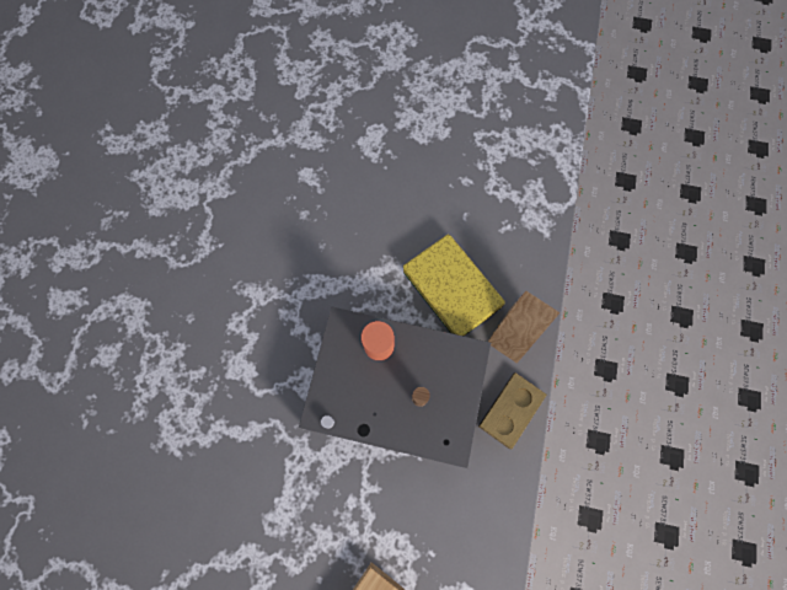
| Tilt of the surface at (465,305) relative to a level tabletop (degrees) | 0 |
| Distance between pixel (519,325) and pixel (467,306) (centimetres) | 7 |
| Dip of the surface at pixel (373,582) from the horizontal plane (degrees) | 1 |
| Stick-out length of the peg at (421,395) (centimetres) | 4 |
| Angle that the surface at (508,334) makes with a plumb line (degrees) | 31 |
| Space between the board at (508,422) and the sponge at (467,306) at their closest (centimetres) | 7 |
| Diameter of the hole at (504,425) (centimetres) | 2 |
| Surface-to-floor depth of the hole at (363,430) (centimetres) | 2 |
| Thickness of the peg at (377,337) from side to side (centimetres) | 3 |
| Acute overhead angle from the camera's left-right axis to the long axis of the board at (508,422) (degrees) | 54 |
